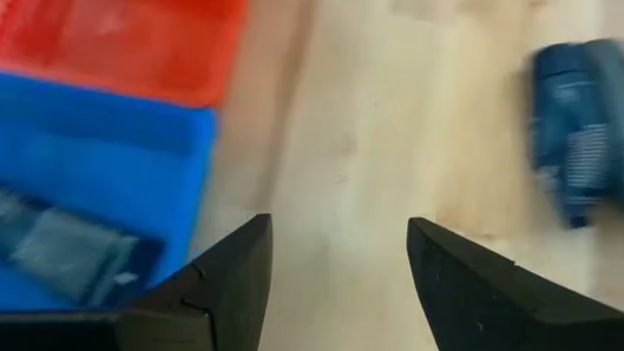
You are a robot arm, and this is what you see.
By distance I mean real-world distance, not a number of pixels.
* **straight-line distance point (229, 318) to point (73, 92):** 13.6 centimetres
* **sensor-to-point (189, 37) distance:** 21.1 centimetres
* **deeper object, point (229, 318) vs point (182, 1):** point (182, 1)
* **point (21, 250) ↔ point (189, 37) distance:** 13.3 centimetres
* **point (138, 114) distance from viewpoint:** 16.4 centimetres
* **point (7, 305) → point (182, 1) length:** 17.9 centimetres
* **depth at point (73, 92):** 15.5 centimetres
